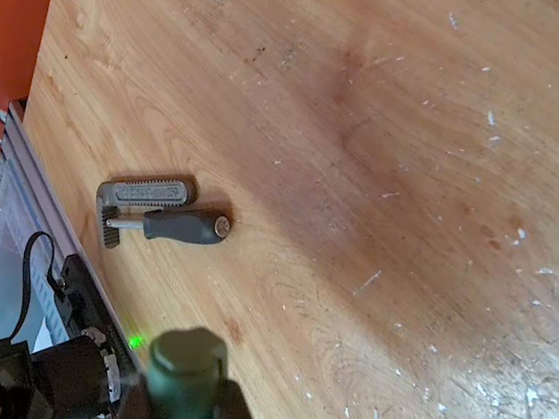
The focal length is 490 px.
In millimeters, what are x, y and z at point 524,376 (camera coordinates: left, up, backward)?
(-90, -57, -221)

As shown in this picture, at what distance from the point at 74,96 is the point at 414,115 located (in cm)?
32.6

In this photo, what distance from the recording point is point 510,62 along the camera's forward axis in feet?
0.657

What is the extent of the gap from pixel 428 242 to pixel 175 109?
185mm

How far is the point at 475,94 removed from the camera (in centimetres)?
21.0

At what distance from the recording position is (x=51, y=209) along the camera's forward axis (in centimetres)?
49.3

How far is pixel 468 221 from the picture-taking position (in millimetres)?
222

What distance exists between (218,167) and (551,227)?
0.178 meters

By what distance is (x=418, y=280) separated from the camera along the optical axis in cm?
24.0

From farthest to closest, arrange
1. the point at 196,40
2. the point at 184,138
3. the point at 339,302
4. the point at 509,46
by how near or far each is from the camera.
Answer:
the point at 184,138 → the point at 196,40 → the point at 339,302 → the point at 509,46

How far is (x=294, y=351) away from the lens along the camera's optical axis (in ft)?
0.970

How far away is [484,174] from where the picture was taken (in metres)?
0.214

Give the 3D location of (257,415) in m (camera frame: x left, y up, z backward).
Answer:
(0.018, -0.116, -0.324)

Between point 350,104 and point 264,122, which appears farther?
point 264,122

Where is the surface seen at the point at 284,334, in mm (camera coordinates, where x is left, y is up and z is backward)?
(1, -65, -299)

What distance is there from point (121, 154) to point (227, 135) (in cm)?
12.7

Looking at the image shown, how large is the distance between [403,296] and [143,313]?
0.743ft

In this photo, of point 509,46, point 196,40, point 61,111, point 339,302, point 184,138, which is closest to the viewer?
point 509,46

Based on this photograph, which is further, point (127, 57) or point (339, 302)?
point (127, 57)

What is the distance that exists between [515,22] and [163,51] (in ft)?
0.727

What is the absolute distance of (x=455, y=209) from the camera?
0.224 metres

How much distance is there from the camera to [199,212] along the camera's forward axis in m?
0.313

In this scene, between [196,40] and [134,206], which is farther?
[134,206]
